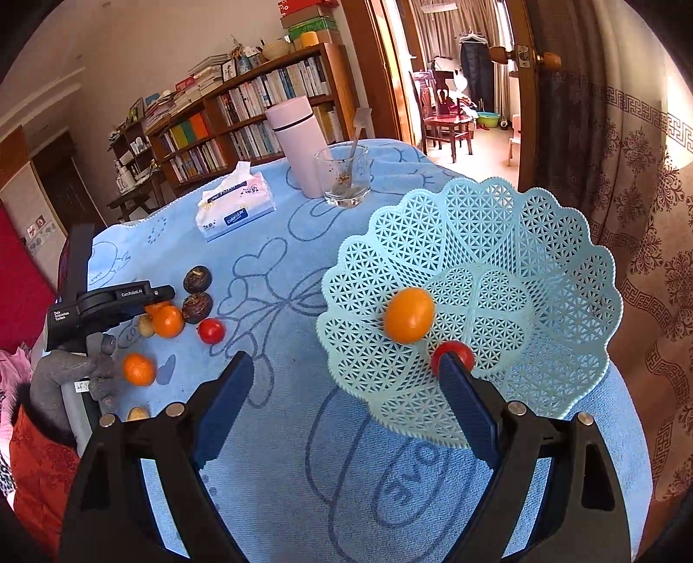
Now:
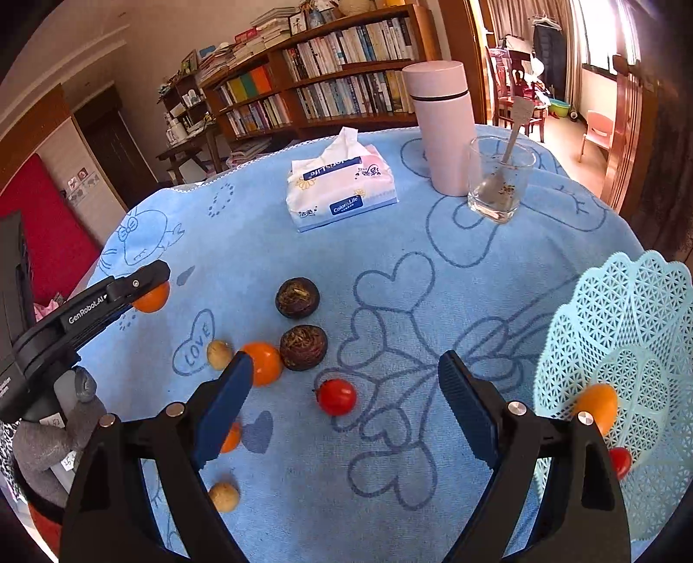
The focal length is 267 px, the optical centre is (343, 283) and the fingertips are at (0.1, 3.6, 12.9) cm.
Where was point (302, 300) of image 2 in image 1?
[197, 278]
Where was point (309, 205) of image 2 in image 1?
[210, 220]
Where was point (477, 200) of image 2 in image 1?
[331, 195]
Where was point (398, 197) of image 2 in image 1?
[275, 206]
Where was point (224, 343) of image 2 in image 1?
[149, 316]
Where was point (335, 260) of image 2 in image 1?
[224, 254]
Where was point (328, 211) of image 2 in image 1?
[223, 223]
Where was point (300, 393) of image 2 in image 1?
[193, 337]
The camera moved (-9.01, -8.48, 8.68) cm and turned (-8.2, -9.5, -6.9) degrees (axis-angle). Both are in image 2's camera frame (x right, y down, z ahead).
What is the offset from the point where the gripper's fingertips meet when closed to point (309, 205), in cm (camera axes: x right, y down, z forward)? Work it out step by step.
Match in image 1: (210, 220)
Lens distortion: too large to triangulate
Depth by eye ≈ 29.1 cm
Right of the camera ≈ -3.9 cm
Down from the camera ≈ -8.8 cm
From the fingertips = (right, down, depth) - fingertips = (-3.9, -8.8, 29.1) - (0.1, 3.6, 12.9) = (-4.0, -12.4, 16.2) cm
Between the fingers? no
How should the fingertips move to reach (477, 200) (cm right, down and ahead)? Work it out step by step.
Match in image 1: (331, 195)
Lens distortion: too large to triangulate
Depth by eye ≈ 25.9 cm
Right of the camera ≈ 14.8 cm
Down from the camera ≈ -9.2 cm
From the fingertips = (right, down, depth) - fingertips = (14.8, -9.2, 25.9) - (0.1, 3.6, 12.9) = (14.7, -12.8, 13.0) cm
Between the fingers? no
